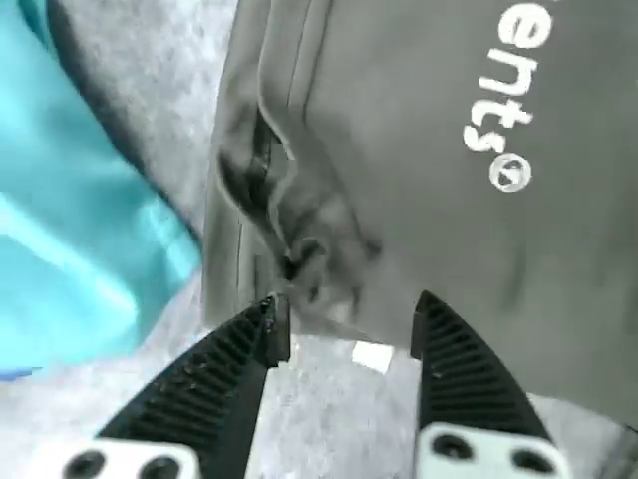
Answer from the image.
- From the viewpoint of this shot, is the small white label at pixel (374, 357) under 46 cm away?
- yes
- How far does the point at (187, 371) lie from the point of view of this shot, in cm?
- 9.7 cm
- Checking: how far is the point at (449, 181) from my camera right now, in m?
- 0.154 m
